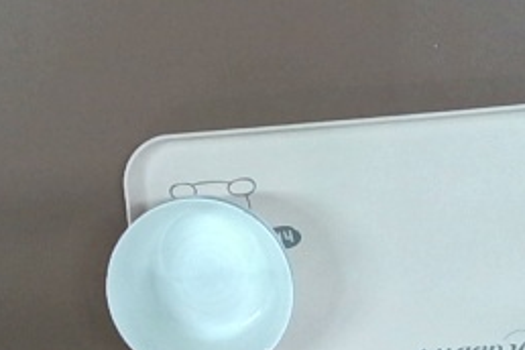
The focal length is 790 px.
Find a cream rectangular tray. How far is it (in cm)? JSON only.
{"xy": [491, 200], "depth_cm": 53.2}
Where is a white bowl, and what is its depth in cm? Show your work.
Pixel: (200, 292)
Edge pixels: (106, 288), (292, 288)
Size in pixels = 292 - 106 = 186 px
Physical size ~ 12.0 cm
Depth = focal length * physical size / size in pixels = 790 * 12.0 / 186 = 51.0 cm
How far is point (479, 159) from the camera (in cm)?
52.9
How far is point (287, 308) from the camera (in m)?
0.501
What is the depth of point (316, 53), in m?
0.529
